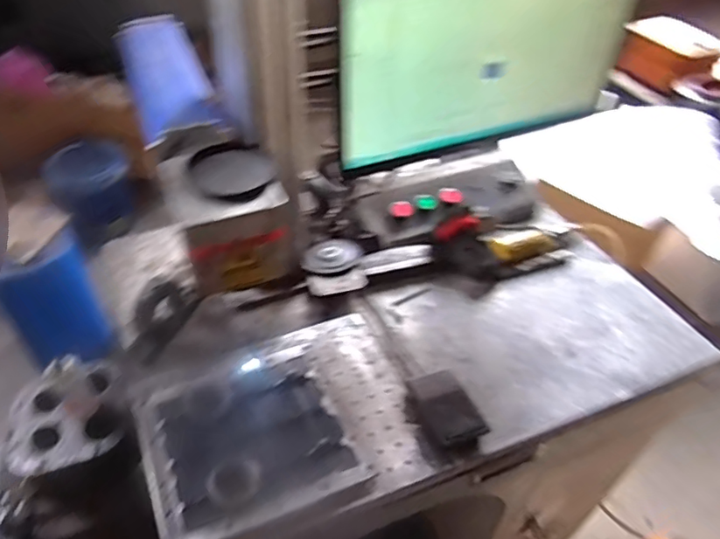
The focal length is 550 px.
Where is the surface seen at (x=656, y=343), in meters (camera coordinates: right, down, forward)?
(0.438, 0.111, 0.882)

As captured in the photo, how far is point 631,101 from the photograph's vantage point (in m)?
2.056

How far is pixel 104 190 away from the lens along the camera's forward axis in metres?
1.973

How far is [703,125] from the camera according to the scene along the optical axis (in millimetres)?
1863

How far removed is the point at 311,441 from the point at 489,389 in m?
0.262

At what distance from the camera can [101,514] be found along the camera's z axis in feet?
4.001

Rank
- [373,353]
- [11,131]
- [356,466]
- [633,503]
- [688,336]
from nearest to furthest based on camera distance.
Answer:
1. [356,466]
2. [373,353]
3. [688,336]
4. [633,503]
5. [11,131]

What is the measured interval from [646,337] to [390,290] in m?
0.385

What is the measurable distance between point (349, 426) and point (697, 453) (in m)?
1.247

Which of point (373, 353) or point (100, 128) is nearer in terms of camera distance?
point (373, 353)

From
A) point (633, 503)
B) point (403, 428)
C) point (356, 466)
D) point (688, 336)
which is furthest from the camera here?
point (633, 503)

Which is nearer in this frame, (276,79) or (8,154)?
(276,79)

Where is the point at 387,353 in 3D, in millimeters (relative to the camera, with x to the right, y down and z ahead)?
(36, 121, 803)

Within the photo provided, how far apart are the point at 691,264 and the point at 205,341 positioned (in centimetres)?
157.9

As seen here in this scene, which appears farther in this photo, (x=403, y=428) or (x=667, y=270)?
(x=667, y=270)

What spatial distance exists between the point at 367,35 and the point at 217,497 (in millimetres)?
561

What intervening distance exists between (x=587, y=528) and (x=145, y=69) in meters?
1.368

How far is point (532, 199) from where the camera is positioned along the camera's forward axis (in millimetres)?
1066

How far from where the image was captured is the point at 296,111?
0.706m

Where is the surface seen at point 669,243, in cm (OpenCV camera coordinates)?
(92.0, -8.0, 177.3)

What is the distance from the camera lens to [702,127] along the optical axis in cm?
186.9

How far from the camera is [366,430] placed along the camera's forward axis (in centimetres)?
70.6

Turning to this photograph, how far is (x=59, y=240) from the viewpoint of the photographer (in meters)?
1.517
